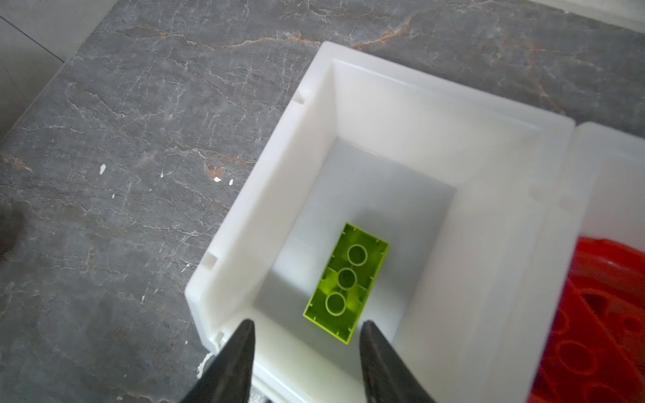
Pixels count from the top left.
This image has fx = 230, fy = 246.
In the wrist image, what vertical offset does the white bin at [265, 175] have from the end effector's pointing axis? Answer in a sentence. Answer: The TCP, moving up or down in the tool frame to center on the white bin at [265, 175], needs to go 48 mm up.
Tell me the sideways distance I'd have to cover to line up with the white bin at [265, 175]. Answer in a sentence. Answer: The off-center distance of the white bin at [265, 175] from the gripper centerline is 21 mm left.
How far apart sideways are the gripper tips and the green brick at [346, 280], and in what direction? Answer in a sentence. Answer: Lining my fingers up with the green brick at [346, 280] takes a sideways move of 25 mm right.
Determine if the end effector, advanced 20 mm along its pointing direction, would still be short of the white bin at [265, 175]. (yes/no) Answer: Yes.
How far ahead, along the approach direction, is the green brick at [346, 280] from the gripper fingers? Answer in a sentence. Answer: Along the gripper's pointing direction, the green brick at [346, 280] lies ahead of the fingertips by 47 mm.
